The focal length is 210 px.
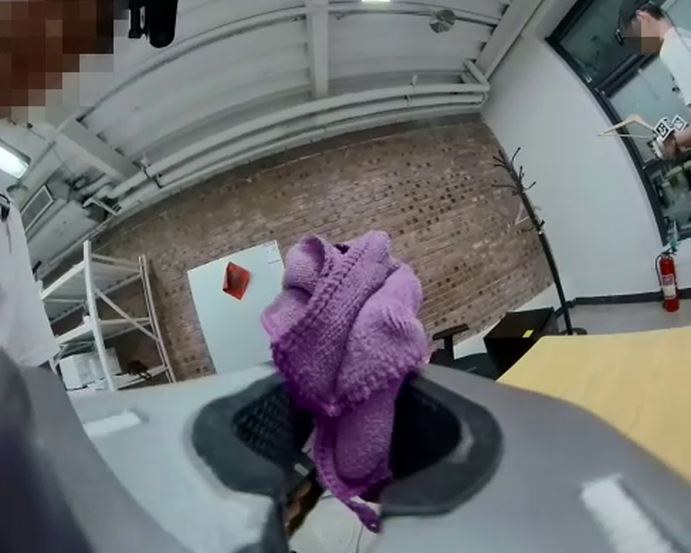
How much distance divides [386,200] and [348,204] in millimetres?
338

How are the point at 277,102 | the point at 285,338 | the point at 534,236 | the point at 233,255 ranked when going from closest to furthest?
1. the point at 285,338
2. the point at 233,255
3. the point at 277,102
4. the point at 534,236

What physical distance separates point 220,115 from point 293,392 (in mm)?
2243

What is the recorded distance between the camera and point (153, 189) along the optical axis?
4.558 feet

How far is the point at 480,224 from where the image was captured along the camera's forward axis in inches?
70.53

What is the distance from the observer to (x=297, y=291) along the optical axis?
0.09 metres

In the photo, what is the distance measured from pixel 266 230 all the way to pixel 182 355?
4.307 ft

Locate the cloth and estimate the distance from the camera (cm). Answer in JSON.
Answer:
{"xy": [346, 324], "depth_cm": 8.0}

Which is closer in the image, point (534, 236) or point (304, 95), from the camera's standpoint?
point (304, 95)

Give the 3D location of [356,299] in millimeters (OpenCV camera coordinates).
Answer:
(4, 9, 83)

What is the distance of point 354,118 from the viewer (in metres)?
1.62

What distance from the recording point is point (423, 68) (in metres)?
1.51

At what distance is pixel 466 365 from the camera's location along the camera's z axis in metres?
1.16

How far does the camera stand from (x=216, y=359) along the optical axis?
0.98 m

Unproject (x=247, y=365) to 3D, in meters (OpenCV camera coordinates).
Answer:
(-0.486, 0.450, 0.991)

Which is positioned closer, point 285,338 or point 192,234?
point 285,338

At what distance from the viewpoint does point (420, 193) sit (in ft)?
5.83

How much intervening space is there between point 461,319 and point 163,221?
285.2cm
